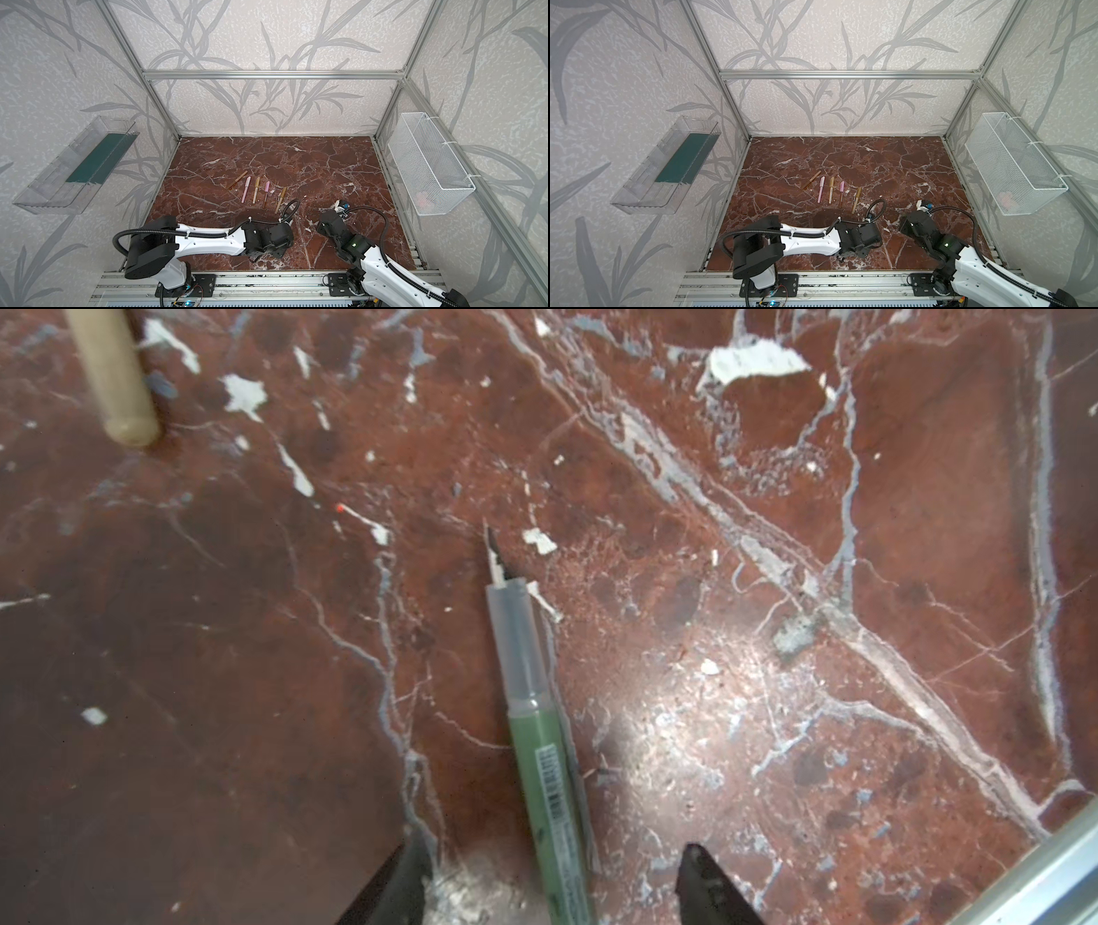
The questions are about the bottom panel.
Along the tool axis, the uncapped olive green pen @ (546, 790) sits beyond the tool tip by 3 cm.
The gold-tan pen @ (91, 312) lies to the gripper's left.
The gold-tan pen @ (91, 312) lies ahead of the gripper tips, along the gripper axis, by 6 cm.
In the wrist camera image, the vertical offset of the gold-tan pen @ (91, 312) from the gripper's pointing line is 10 cm up.
